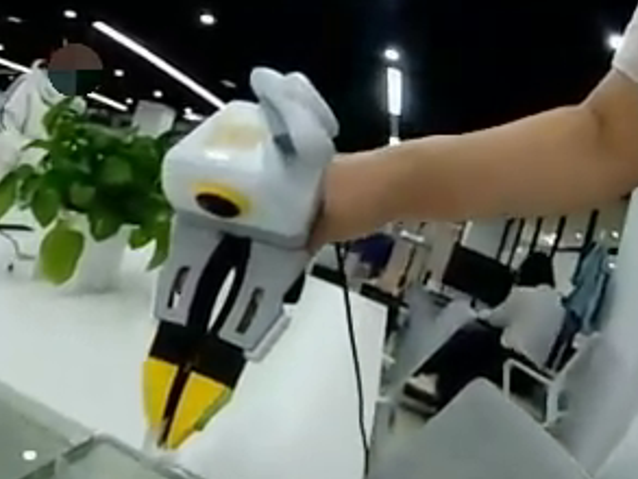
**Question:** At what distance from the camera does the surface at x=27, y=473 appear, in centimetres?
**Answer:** 20.9

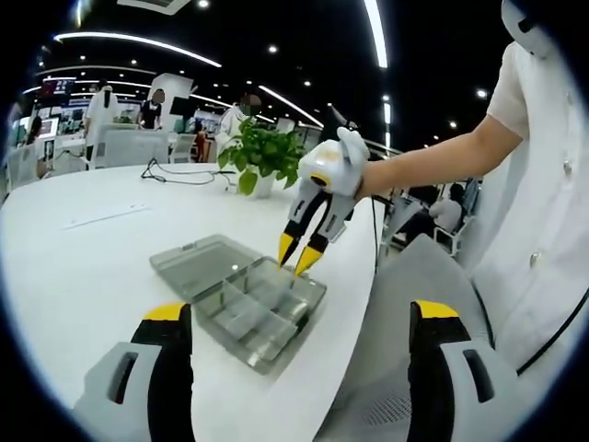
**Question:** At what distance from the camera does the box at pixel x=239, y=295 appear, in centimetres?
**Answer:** 21.6

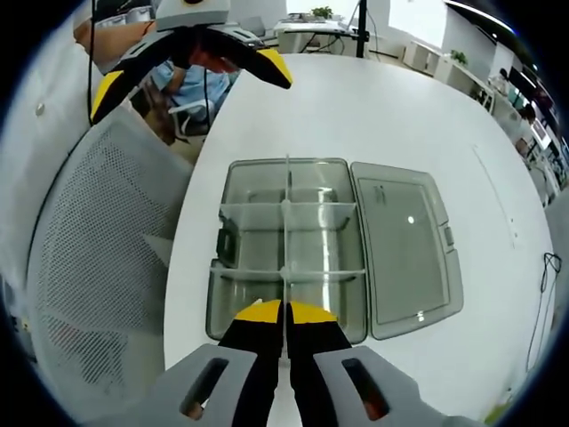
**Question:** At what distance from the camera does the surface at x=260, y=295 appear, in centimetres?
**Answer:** 16.3

